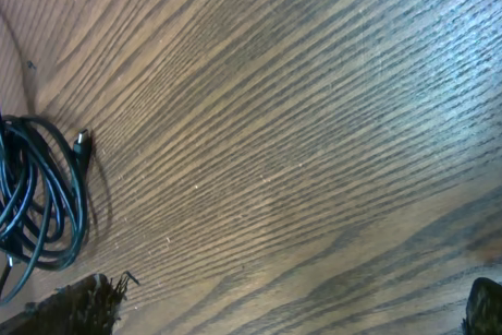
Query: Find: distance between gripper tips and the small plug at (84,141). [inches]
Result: 7.4
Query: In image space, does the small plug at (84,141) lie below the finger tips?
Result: no
